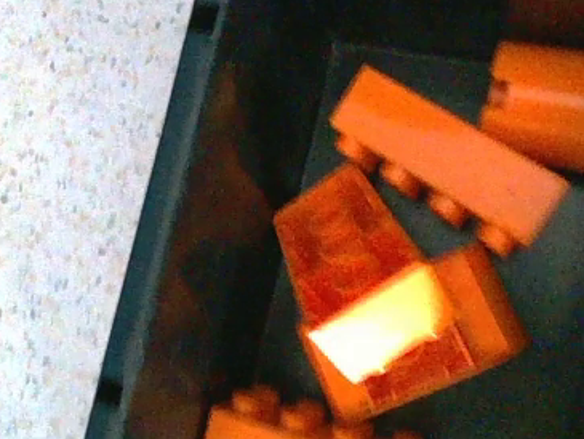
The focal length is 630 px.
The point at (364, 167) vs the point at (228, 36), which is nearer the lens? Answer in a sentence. That's the point at (228, 36).
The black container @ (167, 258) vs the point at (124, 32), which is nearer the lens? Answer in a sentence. That's the black container @ (167, 258).
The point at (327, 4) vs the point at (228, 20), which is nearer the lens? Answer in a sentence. That's the point at (228, 20).
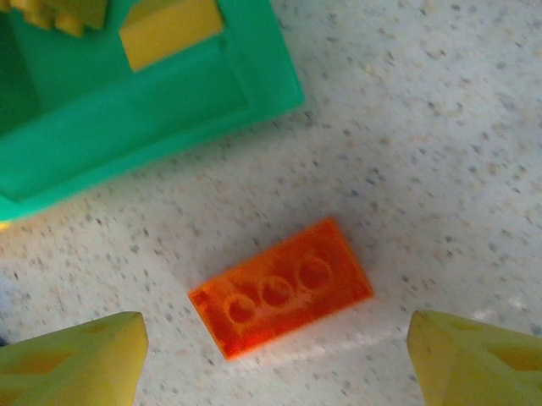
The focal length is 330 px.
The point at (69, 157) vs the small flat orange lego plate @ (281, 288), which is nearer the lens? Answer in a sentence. That's the point at (69, 157).
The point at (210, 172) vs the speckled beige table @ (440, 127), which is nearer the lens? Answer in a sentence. That's the speckled beige table @ (440, 127).
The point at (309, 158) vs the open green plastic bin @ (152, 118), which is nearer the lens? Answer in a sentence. That's the open green plastic bin @ (152, 118).
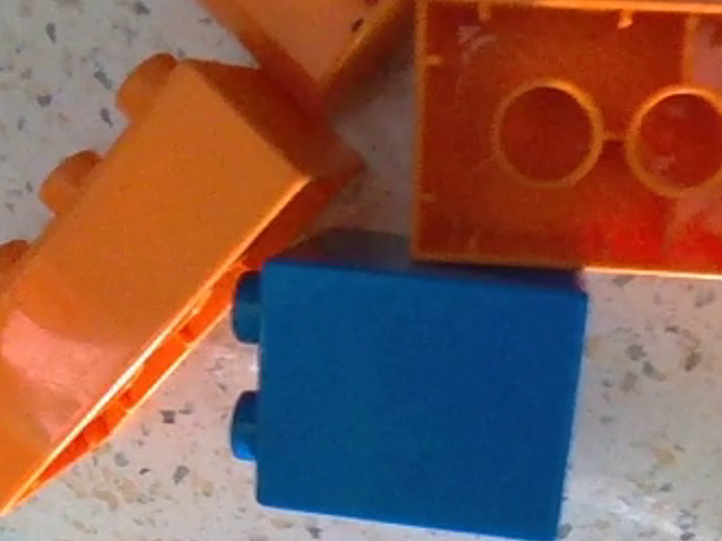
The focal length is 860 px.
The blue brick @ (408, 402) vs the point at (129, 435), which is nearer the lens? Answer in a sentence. That's the blue brick @ (408, 402).
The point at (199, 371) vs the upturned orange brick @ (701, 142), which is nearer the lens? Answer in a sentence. That's the upturned orange brick @ (701, 142).
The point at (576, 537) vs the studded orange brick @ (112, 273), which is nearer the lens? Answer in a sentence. That's the studded orange brick @ (112, 273).
